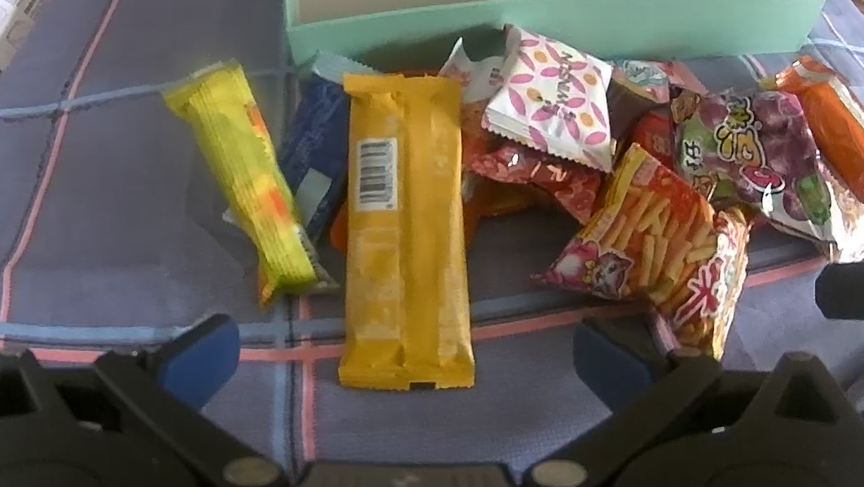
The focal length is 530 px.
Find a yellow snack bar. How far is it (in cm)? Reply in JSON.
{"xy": [407, 280], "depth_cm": 20.2}
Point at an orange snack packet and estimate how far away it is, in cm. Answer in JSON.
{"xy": [854, 146], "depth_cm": 22.0}
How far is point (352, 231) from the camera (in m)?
0.211
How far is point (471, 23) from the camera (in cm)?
26.1
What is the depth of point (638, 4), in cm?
26.7
